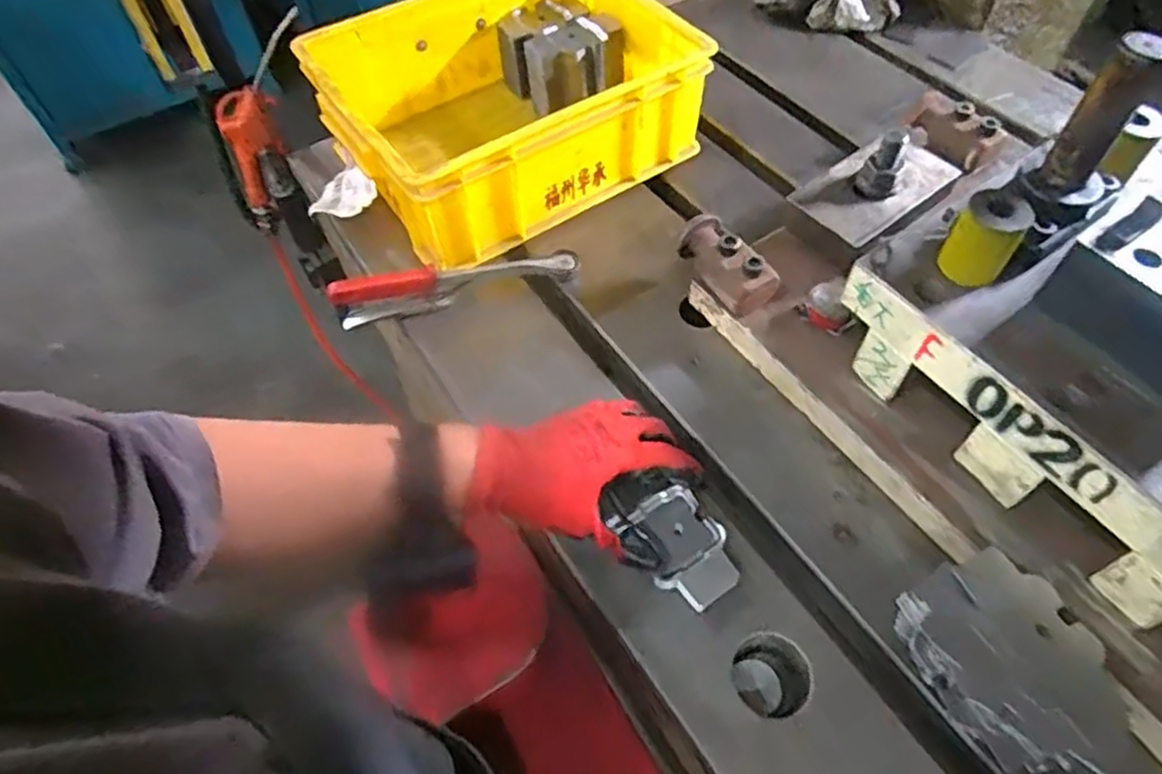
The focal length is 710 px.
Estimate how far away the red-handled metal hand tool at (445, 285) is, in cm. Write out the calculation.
Edge pixels: (334, 307), (576, 255)
Real span across the line of sight ≈ 22.0 cm
Span in pixels = √((576 - 334)² + (307 - 255)²) = 248 px
Depth = focal length × real span / span in pixels = 710 × 22.0 / 248 = 63.0 cm
